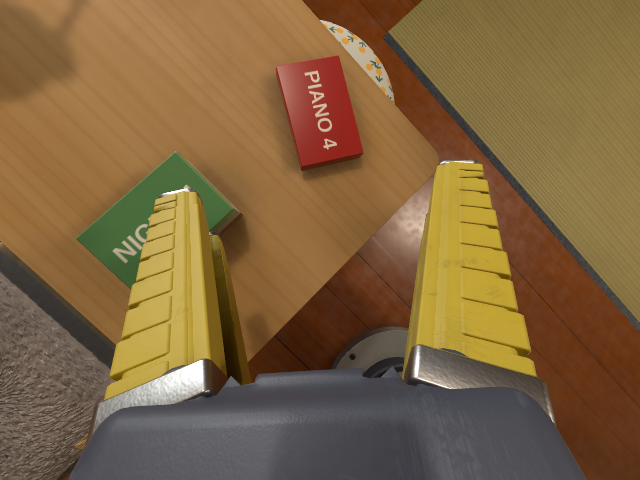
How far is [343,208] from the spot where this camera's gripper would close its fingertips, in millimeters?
147

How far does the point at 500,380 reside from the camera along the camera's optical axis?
0.05 metres

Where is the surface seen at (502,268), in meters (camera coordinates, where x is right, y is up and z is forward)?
(0.052, -0.008, 0.072)

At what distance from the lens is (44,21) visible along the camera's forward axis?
0.25 metres

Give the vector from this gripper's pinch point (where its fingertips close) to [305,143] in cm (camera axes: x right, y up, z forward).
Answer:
(-1.4, 8.3, 12.1)

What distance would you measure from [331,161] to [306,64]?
0.10 meters

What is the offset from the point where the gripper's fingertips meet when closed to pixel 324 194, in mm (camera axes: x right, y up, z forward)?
(6, 33, 140)

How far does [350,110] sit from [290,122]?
0.07 m

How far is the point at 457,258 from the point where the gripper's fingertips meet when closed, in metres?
0.08

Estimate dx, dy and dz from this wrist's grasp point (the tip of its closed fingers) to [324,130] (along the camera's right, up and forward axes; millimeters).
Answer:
(6, 98, 124)

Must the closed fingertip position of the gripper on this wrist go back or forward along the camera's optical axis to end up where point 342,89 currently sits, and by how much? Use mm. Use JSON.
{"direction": "forward", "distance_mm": 127}

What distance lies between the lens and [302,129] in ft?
0.88

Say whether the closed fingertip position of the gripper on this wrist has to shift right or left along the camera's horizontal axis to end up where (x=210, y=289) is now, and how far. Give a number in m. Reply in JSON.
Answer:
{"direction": "left", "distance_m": 0.036}

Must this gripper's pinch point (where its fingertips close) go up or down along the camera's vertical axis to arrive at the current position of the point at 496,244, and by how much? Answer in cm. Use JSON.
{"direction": "down", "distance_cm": 2.0}

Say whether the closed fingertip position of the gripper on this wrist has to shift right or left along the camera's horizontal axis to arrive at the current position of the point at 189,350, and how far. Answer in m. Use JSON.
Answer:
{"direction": "left", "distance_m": 0.032}

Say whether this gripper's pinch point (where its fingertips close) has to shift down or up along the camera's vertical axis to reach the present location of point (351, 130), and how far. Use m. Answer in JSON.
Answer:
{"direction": "up", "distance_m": 0.100}

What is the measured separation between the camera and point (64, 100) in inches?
10.01

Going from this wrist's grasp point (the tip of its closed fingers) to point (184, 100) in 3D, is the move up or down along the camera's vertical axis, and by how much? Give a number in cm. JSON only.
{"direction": "up", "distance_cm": 12.9}

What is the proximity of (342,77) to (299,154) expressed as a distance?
9.7cm

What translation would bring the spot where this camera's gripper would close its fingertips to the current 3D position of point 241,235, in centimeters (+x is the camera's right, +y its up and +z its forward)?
(-8.4, -1.3, 12.9)
